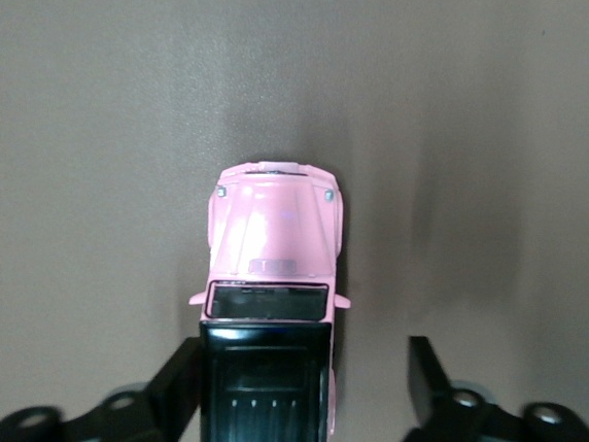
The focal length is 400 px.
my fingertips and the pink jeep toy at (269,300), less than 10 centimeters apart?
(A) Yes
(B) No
A
